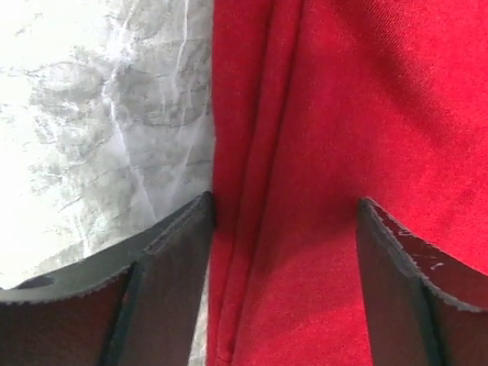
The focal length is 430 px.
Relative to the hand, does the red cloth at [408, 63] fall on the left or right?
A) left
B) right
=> B) right
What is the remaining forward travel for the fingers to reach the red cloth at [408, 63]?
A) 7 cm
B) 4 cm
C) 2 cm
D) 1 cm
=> C) 2 cm
